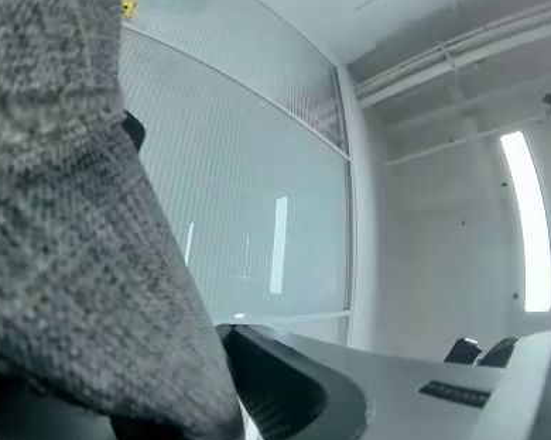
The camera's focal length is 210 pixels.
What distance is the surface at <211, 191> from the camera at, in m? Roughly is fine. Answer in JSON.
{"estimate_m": 0.78}

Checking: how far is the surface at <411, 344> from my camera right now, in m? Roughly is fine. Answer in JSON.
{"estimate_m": 1.90}

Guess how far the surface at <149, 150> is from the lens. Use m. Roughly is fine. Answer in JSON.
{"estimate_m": 0.62}

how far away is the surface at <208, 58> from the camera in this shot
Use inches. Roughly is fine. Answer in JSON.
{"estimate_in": 32}

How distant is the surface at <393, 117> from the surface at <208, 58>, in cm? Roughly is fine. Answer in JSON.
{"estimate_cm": 224}

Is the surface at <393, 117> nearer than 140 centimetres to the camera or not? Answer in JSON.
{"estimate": false}

